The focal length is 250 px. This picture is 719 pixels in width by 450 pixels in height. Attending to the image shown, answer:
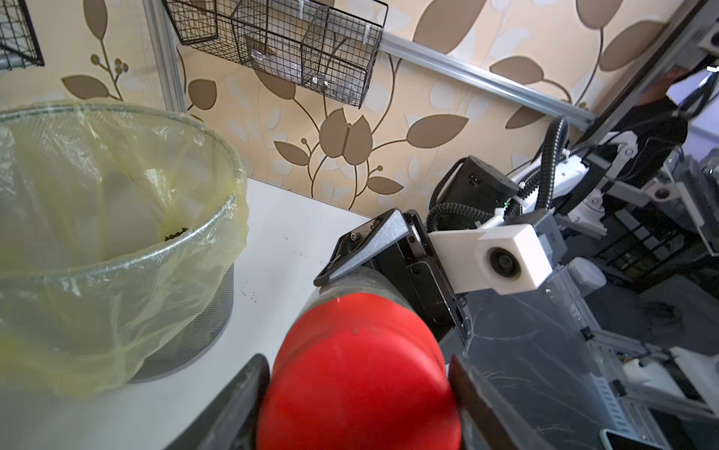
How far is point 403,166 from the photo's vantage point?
717 mm

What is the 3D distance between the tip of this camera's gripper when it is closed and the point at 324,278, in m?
0.06

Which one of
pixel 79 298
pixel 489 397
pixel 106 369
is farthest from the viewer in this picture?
pixel 106 369

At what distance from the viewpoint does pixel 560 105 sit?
54.4 centimetres

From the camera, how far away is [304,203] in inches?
28.47

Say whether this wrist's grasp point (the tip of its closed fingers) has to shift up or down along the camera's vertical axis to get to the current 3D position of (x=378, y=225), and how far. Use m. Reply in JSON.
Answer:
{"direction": "up", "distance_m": 0.050}

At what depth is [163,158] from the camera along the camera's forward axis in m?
0.35

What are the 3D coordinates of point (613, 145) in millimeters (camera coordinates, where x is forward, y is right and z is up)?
(575, 583, 170)

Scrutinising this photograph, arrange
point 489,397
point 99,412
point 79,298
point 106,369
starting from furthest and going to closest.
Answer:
point 99,412 → point 106,369 → point 79,298 → point 489,397

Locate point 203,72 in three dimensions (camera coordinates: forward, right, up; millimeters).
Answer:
(649, -402, 369)

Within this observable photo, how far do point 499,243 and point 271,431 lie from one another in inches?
5.97

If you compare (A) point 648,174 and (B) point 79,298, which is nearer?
(B) point 79,298

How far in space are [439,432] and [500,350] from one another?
0.61 meters

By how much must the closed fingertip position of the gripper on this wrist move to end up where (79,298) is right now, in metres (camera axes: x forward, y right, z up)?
(0.090, -0.207, 0.000)

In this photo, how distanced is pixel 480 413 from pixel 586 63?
723 millimetres

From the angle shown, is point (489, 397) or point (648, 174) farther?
point (648, 174)

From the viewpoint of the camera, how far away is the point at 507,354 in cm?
55.9

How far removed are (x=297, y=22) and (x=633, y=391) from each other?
1.06 metres

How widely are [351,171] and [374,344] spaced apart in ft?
2.31

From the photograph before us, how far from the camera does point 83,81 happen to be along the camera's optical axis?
47.8 centimetres

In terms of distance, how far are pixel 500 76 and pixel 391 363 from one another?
658mm

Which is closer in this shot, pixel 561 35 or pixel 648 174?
pixel 561 35

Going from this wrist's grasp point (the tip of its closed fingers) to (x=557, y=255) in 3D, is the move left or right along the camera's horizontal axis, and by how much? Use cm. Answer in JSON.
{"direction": "right", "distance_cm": 12.7}

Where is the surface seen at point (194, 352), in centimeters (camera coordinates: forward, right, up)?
(38.4, -25.2, -18.3)

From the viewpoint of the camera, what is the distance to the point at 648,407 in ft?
1.85

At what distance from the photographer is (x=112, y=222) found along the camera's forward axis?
14.33 inches

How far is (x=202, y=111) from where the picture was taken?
710 mm
